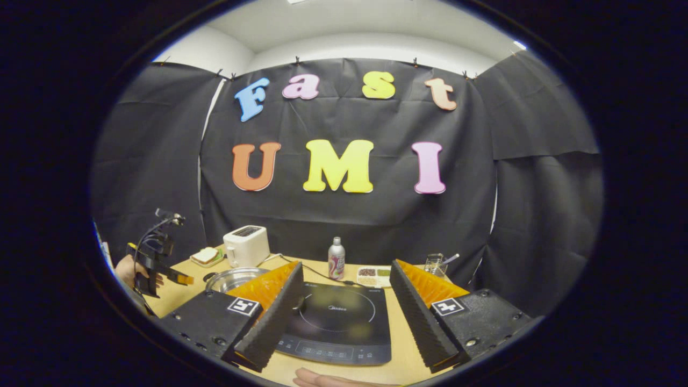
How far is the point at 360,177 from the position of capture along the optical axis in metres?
0.873

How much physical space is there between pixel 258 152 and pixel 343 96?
0.628m

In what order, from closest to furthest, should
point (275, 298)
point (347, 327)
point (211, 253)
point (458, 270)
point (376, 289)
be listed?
point (275, 298) → point (347, 327) → point (376, 289) → point (211, 253) → point (458, 270)

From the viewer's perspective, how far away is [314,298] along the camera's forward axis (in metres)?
0.432

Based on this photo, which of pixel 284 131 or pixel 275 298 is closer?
pixel 275 298

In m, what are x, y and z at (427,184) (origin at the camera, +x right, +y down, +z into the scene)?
(0.417, -0.073, 0.807)

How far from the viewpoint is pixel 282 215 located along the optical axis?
90.5cm

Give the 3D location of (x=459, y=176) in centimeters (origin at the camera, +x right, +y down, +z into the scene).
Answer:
(61.7, -13.0, 77.6)

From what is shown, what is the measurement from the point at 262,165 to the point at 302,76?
0.724 meters

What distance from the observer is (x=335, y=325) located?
1.021 ft

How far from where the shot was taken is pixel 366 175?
34.21 inches

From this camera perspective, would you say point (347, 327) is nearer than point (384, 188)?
Yes

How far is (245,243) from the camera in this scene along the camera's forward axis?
0.574m

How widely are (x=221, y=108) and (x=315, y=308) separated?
1.454m

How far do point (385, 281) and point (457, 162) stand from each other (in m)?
0.766

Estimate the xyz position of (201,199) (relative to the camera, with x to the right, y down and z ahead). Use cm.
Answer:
(-93.6, 1.7, 83.6)

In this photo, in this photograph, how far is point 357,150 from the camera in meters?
0.873

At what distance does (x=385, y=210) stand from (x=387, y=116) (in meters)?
0.585

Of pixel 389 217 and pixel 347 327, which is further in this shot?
pixel 389 217

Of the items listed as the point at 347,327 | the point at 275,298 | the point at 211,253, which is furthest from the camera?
the point at 211,253

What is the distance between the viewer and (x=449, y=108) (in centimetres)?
76.2

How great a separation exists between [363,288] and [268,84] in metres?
1.409

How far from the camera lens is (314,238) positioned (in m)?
0.900
